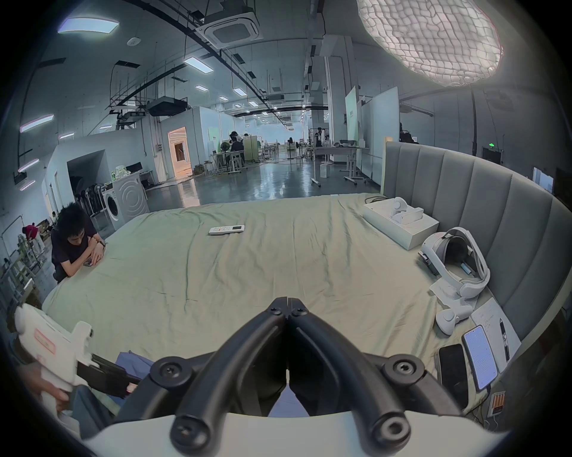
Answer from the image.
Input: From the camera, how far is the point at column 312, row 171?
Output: Measured from the camera, the point at column 312, row 171 is 174.1 inches away.
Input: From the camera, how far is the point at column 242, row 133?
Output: Measured from the camera, the point at column 242, row 133 is 242.6 inches away.
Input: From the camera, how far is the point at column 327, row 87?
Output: Measured from the camera, the point at column 327, row 87 is 174.9 inches away.
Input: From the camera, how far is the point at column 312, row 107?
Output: Measured from the camera, the point at column 312, row 107 is 223.5 inches away.
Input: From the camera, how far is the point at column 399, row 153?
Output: Measured from the camera, the point at column 399, row 153 is 28.6 inches away.
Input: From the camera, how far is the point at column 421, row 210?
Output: Measured from the camera, the point at column 421, row 210 is 21.9 inches away.
